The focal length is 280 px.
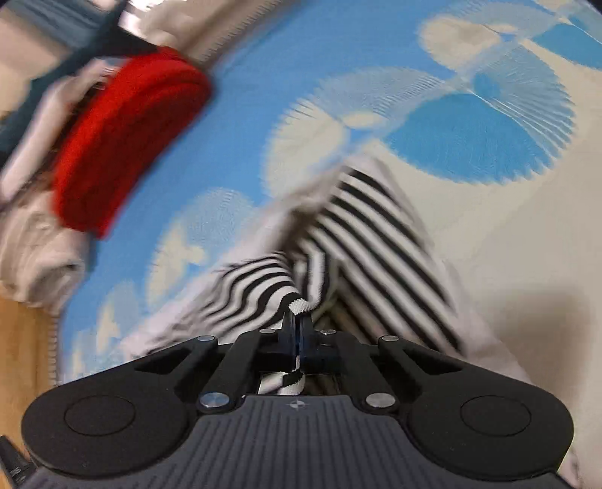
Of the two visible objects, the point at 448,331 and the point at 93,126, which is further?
the point at 93,126

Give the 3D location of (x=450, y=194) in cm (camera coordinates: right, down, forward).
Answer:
(13.8, -5.4, 22.9)

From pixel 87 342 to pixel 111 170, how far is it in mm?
490

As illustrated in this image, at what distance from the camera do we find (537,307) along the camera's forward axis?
154 mm

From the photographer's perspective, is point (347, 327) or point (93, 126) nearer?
point (347, 327)

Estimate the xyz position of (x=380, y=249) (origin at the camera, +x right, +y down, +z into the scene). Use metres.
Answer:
(0.070, -0.004, 0.238)

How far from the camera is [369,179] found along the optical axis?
0.266 metres

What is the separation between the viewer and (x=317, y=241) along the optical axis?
27.2 cm

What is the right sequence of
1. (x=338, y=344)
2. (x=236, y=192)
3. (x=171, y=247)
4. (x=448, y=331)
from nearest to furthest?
1. (x=338, y=344)
2. (x=448, y=331)
3. (x=236, y=192)
4. (x=171, y=247)

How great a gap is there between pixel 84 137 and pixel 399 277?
29.69 inches

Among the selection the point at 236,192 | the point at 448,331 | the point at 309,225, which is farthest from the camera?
the point at 236,192

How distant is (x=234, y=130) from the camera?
1.609ft

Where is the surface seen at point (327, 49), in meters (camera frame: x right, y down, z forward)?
(0.052, -0.387, 0.429)

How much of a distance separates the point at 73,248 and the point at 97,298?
21.8 cm

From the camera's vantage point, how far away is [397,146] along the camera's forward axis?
27.9 centimetres

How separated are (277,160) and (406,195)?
20.0 centimetres

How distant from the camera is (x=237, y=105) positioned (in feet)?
1.730

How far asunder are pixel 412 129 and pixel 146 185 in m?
0.671

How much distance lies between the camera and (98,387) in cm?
5.2

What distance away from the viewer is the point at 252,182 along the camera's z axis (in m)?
0.397

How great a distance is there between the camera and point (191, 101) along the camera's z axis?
0.584m

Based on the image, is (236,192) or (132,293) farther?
(132,293)

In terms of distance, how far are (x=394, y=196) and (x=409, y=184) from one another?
0.023 metres
